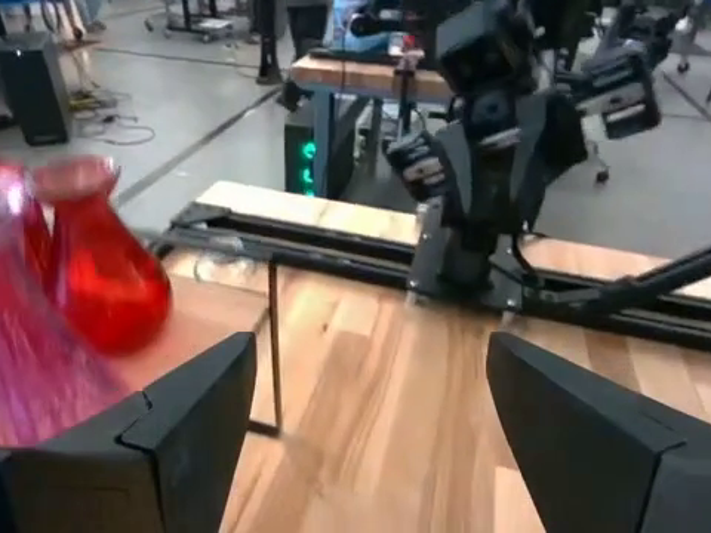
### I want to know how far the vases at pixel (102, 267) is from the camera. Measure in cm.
Its depth is about 24.2 centimetres.

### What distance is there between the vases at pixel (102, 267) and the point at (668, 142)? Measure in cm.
Estimated: 414.1 centimetres.

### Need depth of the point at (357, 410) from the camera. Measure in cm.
It's roughly 42.7 centimetres from the lens.

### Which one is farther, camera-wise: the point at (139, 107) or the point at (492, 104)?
The point at (139, 107).

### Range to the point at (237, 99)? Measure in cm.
366.2 centimetres, roughly.

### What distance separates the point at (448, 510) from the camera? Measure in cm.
About 35.8 centimetres.

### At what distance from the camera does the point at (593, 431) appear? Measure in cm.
I'd estimate 7.2 centimetres.

